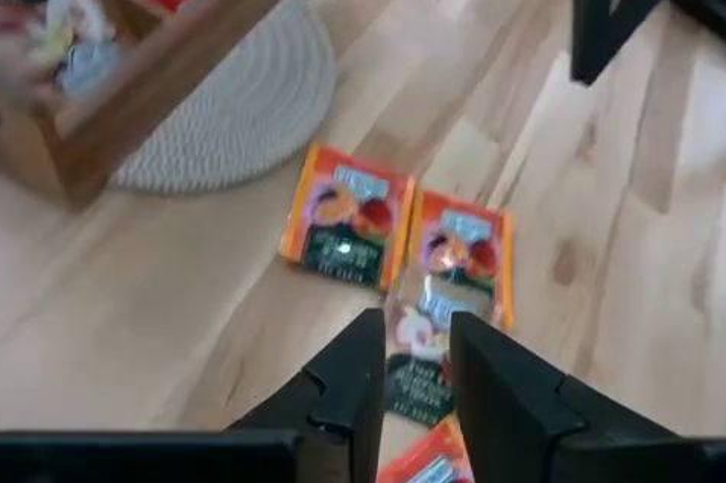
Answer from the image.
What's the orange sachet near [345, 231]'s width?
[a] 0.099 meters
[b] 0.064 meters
b
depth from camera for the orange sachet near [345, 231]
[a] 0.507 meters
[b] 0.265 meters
b
